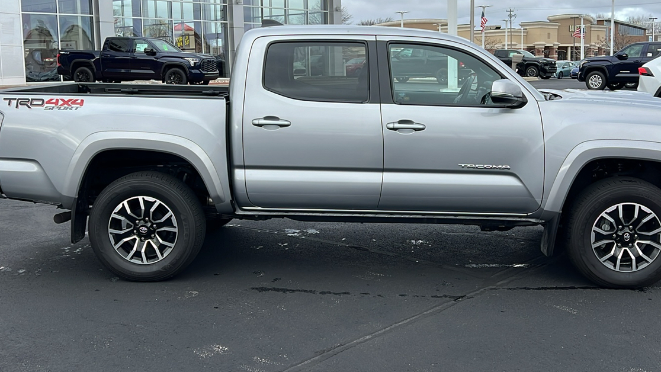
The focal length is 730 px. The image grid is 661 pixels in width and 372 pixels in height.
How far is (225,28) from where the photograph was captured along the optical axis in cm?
3878

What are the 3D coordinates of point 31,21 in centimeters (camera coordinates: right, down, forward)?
(-1274, -703, 3175)

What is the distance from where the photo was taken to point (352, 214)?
543 cm

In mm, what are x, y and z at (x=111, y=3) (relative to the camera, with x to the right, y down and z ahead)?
(-10029, -8370, 33908)

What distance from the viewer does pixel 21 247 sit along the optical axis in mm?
6567

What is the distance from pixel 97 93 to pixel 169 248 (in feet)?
4.88

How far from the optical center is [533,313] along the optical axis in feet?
15.7

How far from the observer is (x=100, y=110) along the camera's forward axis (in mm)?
5391

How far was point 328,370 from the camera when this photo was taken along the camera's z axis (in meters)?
3.99

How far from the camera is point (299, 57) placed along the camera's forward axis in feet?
18.0

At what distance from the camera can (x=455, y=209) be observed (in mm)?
5299

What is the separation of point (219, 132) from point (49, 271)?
5.97 feet

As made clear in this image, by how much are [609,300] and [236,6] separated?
35.4m

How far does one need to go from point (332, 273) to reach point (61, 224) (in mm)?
3264

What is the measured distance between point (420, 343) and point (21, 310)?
266 centimetres

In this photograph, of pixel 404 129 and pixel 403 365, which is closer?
pixel 403 365

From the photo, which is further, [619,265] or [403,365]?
[619,265]

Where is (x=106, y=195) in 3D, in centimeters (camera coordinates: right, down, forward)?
(-164, 6, 546)

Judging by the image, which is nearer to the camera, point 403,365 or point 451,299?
point 403,365

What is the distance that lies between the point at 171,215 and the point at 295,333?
1.52m

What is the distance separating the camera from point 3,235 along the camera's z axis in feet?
22.9
